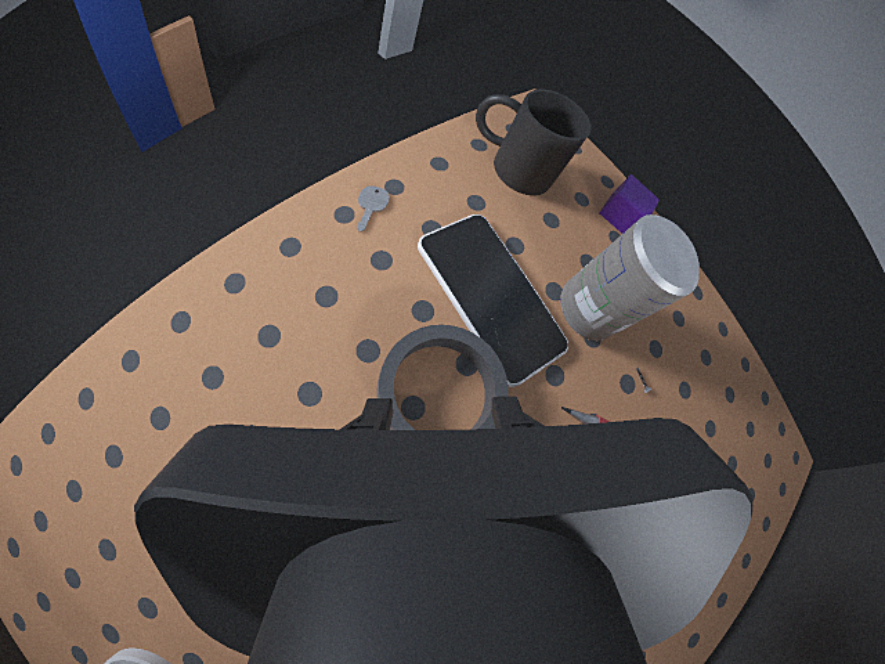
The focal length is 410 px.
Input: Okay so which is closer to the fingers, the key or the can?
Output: Nearer: the can
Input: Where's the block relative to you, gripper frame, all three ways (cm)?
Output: It needs 19.3 cm right, 8.0 cm up and 26.8 cm forward.
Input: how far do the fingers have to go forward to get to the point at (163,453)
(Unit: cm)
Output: Estimated 8.7 cm.
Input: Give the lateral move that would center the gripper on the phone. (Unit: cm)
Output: Probably 4.6 cm right.
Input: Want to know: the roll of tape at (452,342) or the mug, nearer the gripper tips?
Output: It's the roll of tape.
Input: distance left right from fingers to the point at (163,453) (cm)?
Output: Maybe 21.4 cm left.
